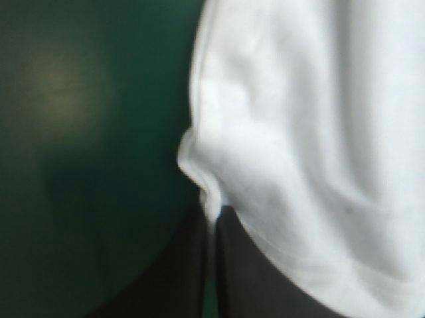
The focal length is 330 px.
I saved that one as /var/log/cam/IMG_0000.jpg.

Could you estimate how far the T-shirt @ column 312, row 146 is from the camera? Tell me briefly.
Somewhere near 122 mm.
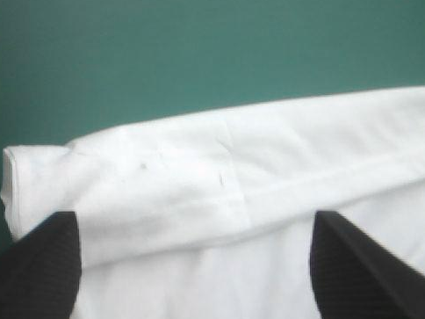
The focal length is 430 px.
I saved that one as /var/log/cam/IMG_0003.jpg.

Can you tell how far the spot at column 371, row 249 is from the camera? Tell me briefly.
It's 98 mm away.
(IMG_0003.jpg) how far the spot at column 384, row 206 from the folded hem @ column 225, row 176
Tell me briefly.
The distance is about 109 mm.
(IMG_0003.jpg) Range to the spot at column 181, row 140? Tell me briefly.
The spot at column 181, row 140 sits about 267 mm away.
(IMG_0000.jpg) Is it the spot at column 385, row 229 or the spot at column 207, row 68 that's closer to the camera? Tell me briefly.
Pretty sure it's the spot at column 207, row 68.
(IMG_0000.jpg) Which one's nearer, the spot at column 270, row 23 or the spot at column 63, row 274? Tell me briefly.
The spot at column 270, row 23 is nearer the lens.
